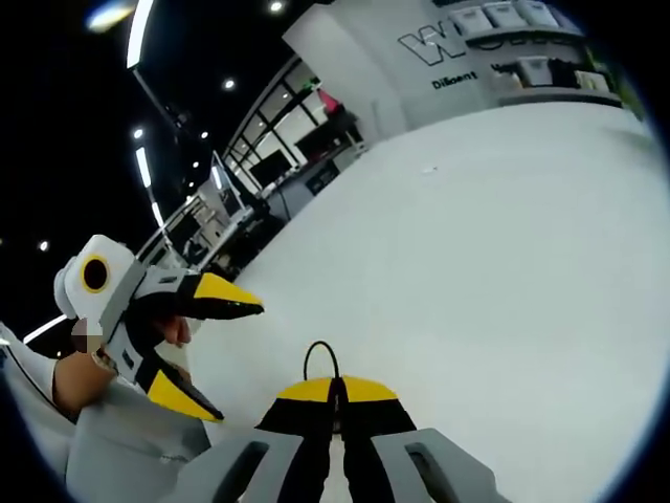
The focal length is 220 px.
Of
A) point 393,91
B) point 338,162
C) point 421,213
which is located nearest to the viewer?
point 421,213

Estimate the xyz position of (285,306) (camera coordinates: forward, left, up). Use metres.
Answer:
(0.322, 0.078, -0.059)

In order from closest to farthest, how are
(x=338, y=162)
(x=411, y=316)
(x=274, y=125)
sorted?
(x=411, y=316)
(x=338, y=162)
(x=274, y=125)

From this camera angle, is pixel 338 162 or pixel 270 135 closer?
pixel 338 162

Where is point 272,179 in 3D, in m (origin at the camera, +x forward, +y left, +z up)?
(2.513, 0.806, 1.084)

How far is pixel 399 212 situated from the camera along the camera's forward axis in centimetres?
33.7

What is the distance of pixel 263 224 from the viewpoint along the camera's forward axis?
2.714 metres

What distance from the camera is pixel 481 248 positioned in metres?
0.186

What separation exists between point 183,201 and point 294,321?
5.491 metres

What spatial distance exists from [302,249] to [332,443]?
374 millimetres

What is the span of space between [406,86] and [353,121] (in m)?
0.709

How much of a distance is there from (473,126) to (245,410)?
2.735 ft

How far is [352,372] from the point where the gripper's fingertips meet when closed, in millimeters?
58

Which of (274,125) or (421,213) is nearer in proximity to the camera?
(421,213)

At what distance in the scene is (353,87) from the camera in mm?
1663

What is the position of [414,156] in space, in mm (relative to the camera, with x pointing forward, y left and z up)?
(516, -205, 297)

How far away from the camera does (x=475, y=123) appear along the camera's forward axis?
0.486 m

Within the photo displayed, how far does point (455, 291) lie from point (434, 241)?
82 millimetres

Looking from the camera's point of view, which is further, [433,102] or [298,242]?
[433,102]

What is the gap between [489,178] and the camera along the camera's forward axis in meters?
0.257

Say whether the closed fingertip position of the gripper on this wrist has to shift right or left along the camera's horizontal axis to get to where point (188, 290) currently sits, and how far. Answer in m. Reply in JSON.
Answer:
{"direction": "left", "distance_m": 0.101}

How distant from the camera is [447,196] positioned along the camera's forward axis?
0.288 metres

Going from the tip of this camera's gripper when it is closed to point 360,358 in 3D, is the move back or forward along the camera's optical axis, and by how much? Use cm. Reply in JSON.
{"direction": "forward", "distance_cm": 5.5}

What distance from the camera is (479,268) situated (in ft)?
0.564

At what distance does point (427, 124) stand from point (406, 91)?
112.6 cm

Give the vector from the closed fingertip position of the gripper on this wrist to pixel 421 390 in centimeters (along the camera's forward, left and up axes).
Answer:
(0.4, -5.5, -2.4)

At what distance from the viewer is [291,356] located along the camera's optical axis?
9.13 inches
